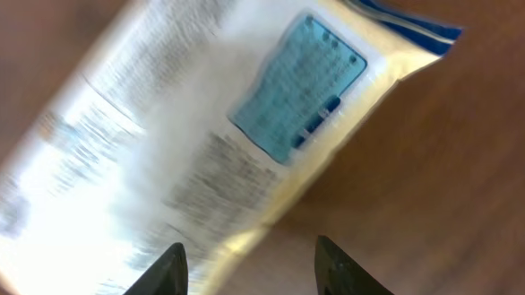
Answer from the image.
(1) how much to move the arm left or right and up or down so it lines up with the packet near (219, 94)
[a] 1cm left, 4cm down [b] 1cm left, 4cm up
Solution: [b]
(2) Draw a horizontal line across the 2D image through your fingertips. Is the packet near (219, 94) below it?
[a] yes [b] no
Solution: [b]
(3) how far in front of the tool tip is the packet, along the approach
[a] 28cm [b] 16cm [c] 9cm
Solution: [c]
